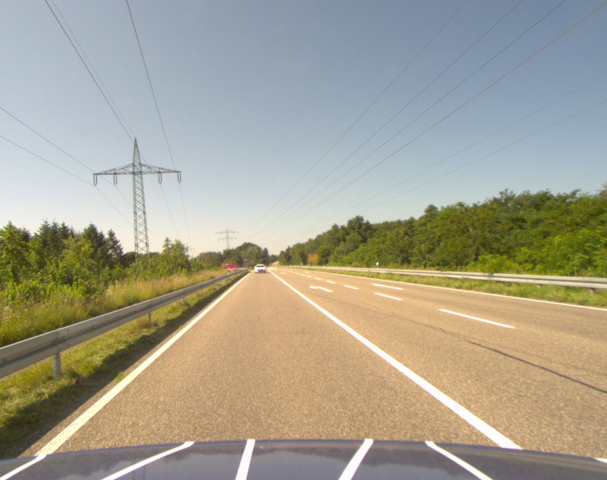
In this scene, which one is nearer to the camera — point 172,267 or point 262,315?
point 262,315

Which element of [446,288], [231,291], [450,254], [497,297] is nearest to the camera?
[497,297]

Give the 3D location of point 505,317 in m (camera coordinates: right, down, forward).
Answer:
(5.26, 2.11, 10.14)

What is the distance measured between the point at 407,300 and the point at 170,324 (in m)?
9.33

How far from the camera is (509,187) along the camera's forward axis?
190 ft

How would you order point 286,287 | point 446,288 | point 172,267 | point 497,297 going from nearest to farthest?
1. point 497,297
2. point 446,288
3. point 286,287
4. point 172,267

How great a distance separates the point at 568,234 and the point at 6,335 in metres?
25.9

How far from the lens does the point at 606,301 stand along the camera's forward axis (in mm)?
11098

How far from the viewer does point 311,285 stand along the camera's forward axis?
964 inches

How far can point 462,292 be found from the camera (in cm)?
1710

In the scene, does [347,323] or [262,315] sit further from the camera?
[262,315]

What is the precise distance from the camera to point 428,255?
38.3 meters

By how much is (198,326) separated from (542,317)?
9.17 metres

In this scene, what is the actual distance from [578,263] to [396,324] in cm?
1318

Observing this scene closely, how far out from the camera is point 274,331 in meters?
8.35

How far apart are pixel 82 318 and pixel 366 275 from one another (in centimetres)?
2532

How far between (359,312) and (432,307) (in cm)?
266

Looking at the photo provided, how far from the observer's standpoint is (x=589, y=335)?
7.84 meters

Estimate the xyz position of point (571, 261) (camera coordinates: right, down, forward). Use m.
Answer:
(11.99, 1.08, 18.09)

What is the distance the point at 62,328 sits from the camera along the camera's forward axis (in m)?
9.31

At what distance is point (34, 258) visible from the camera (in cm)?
2136

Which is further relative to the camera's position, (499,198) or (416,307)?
(499,198)

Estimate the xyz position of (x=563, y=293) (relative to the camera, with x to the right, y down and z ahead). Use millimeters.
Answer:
(8550, 1867, 13131)
